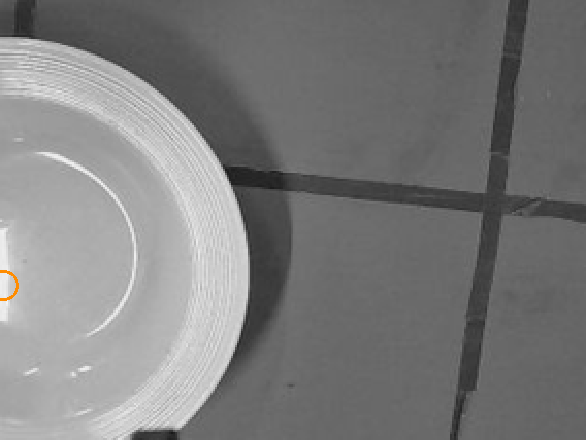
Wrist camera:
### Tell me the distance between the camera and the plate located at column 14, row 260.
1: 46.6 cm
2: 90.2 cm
1

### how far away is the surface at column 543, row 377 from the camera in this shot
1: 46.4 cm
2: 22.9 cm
1

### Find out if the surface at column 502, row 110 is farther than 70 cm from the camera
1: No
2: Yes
1

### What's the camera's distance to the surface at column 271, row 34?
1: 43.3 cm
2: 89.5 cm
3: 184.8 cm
1

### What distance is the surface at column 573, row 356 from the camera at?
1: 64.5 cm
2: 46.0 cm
2

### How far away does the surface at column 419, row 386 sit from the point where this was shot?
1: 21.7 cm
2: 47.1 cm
2

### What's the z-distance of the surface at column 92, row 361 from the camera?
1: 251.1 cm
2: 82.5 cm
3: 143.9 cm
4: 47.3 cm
4

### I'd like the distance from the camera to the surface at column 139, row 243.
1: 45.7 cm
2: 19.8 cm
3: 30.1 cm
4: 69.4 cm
1

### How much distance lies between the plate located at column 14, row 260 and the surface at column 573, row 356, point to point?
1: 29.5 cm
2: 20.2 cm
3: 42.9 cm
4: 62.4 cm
1

